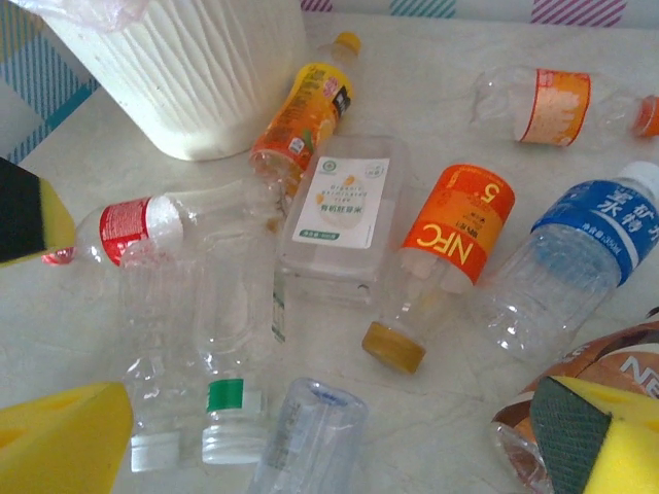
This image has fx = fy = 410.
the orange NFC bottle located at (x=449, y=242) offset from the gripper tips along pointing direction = 17.3 cm
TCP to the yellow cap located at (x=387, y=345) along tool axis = 13.8 cm
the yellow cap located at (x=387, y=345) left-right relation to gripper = right
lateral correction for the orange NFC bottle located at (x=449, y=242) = right
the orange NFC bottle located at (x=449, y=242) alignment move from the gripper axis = right by 8.0 cm / down by 4.1 cm
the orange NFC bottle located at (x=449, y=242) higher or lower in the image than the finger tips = higher
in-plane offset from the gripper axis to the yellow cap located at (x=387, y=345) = right by 3.8 cm / down by 9.8 cm
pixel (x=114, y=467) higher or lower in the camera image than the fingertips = lower
